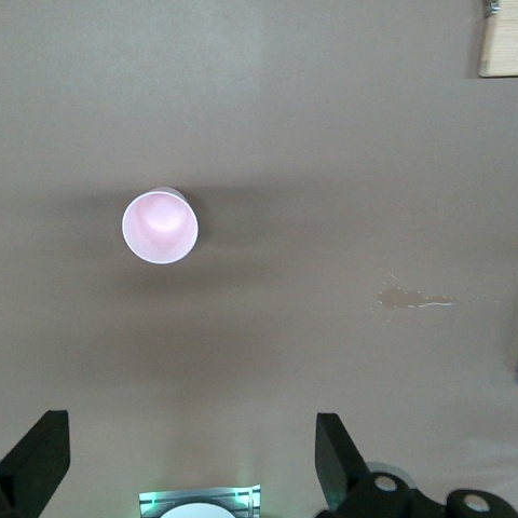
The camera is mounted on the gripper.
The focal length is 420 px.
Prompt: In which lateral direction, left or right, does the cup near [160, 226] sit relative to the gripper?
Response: Left.

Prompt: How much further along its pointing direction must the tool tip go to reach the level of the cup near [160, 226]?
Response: 34.5 cm.

